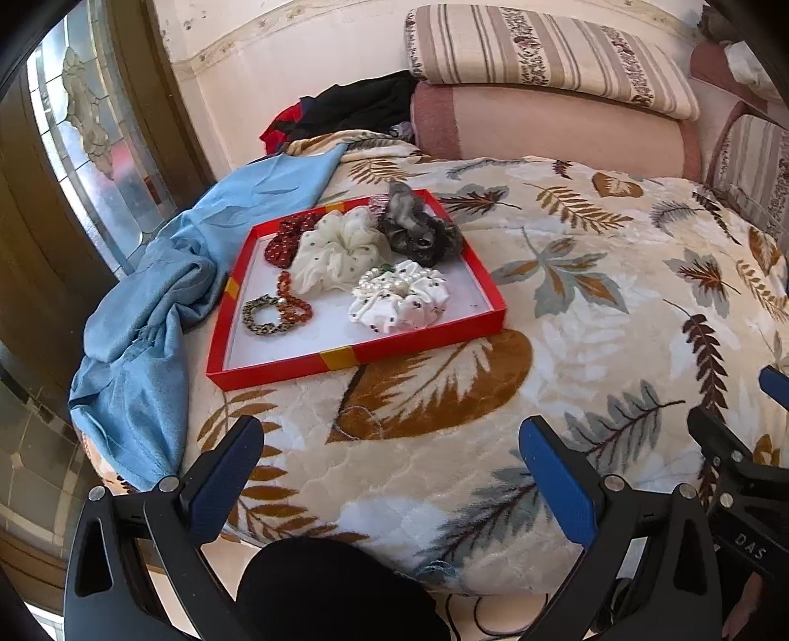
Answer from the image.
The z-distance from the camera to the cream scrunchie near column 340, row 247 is 30.8 centimetres.
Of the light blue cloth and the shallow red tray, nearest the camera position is the shallow red tray.
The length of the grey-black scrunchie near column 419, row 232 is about 8.5 centimetres.
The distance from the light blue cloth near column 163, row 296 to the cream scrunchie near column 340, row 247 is 22.0 centimetres.
